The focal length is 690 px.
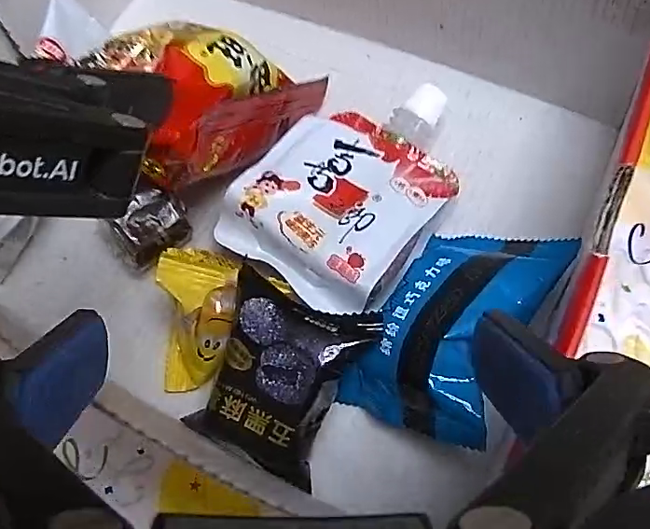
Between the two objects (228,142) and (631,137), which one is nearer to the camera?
(631,137)

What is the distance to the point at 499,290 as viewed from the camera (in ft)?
0.750

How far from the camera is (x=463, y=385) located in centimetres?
22.0

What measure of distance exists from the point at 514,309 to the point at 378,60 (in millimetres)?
152

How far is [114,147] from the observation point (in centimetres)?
13.9

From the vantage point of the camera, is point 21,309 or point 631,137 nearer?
point 631,137

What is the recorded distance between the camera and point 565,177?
285mm

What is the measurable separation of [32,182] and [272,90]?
0.152 meters

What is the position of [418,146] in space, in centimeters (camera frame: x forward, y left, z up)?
(28.9, -3.9, 4.9)

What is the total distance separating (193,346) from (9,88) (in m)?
0.157

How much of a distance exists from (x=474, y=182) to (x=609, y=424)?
0.722 ft

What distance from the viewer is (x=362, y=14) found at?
31.2cm

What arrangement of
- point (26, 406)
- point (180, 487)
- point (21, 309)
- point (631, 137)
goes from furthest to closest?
point (21, 309) → point (180, 487) → point (631, 137) → point (26, 406)

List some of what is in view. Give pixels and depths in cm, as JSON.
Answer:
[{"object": "black foil packet", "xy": [275, 376], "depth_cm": 23.0}]

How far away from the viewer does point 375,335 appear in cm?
23.1

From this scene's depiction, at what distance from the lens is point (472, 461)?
0.242 meters

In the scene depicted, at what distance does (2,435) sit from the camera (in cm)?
7.3

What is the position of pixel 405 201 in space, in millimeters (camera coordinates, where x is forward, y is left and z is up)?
(259, -30, 23)
